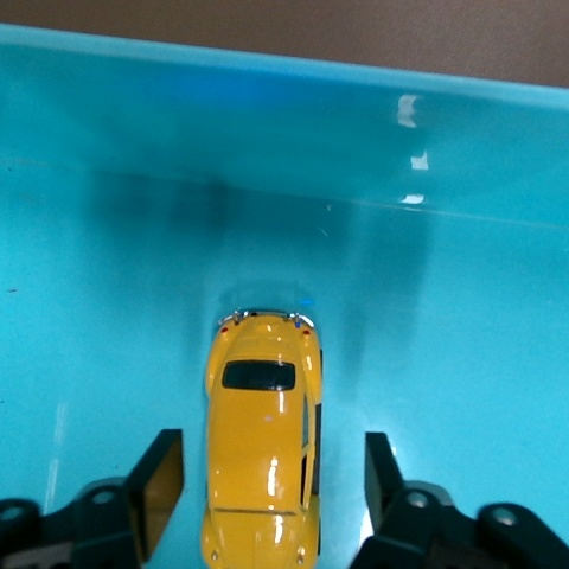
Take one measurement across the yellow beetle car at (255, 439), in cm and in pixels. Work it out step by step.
Actual size ≈ 4.3 cm
Edge pixels: (206, 439), (320, 440)
Apparent size = √((320 − 206)² + (440 − 439)²) = 114 px
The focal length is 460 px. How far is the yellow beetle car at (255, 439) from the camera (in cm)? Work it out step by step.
Depth = focal length × actual size / apparent size = 460 × 4.3 / 114 = 17.4 cm
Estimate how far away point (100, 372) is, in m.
0.20
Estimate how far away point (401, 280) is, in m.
0.20
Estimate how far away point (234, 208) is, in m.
0.20
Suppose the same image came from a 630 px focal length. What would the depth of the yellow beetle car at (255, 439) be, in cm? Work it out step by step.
Depth = focal length × actual size / apparent size = 630 × 4.3 / 114 = 23.8 cm
